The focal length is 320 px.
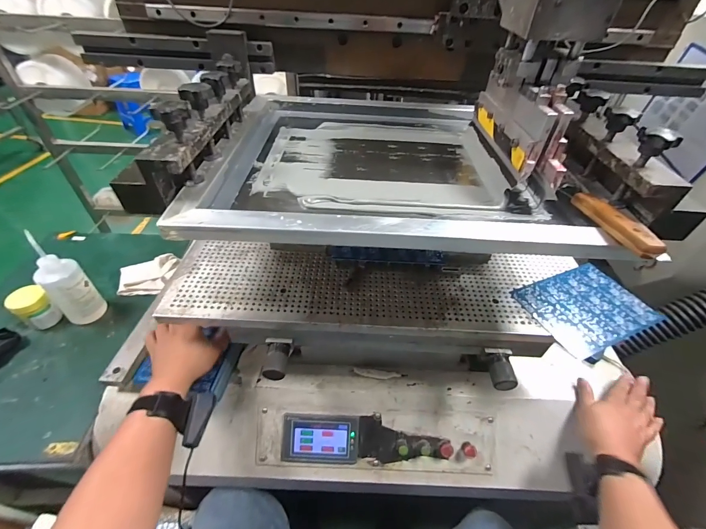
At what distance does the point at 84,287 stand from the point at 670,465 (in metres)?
1.69

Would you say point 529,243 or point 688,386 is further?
point 688,386

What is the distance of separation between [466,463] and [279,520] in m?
0.39

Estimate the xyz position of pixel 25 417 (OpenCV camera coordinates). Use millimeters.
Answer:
(-592, 277, 579)

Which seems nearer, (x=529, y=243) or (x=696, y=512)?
(x=529, y=243)

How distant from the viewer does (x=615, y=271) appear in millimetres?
986

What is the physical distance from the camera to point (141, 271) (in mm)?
811

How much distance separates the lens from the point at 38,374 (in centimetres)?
63.3

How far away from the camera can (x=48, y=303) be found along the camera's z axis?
0.69 meters

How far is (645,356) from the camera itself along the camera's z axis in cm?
108.4

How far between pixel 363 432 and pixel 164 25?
0.82m

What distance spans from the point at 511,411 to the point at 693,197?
74.1 centimetres

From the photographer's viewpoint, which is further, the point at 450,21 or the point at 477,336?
the point at 450,21

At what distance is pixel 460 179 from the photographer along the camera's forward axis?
1.478 ft

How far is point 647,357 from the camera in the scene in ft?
3.54

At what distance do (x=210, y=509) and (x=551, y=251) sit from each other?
0.73 metres

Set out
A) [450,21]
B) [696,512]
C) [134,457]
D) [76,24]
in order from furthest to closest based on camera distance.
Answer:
[76,24] → [696,512] → [450,21] → [134,457]

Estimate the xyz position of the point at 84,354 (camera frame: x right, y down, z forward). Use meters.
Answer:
(-0.567, 0.190, 0.677)

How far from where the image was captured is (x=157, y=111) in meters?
0.32

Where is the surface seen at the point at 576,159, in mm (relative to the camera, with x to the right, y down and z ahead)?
(327, -153, 467)

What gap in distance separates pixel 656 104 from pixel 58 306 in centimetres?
162.6

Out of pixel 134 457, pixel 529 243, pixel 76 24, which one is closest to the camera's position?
pixel 529 243

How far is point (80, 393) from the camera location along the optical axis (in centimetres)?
61.7
